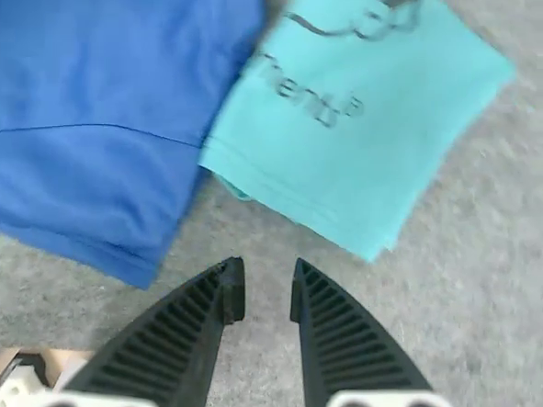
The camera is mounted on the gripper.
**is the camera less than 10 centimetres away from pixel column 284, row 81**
No

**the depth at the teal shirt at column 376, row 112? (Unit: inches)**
10.0 inches from the camera.

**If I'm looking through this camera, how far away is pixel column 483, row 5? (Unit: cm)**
It's about 27.7 centimetres away.

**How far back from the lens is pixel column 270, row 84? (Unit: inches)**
The depth is 9.4 inches.

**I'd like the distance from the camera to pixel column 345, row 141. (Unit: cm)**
That's 25.2 centimetres.

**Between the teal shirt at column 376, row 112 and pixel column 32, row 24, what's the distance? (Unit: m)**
It comes to 0.199 metres.

